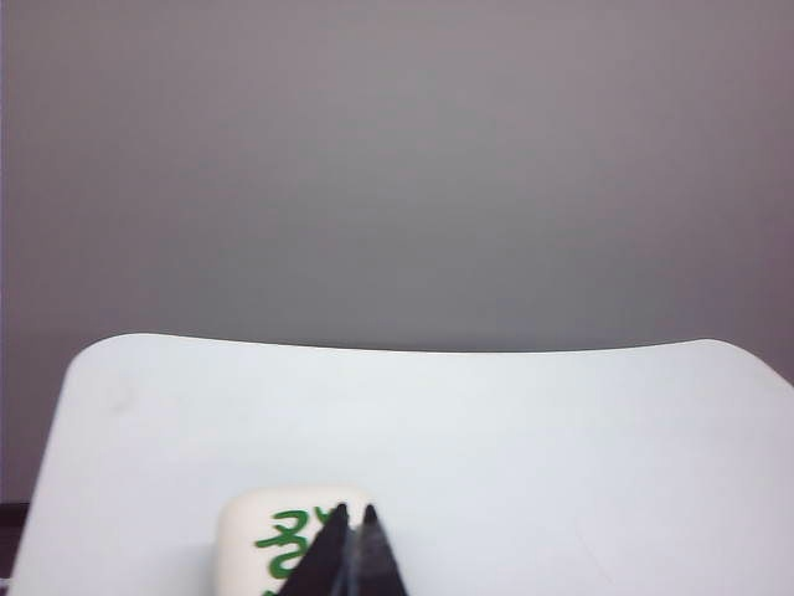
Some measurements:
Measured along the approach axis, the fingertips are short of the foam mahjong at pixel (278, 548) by 11 cm.
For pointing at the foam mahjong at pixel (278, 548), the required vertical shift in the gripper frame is down.
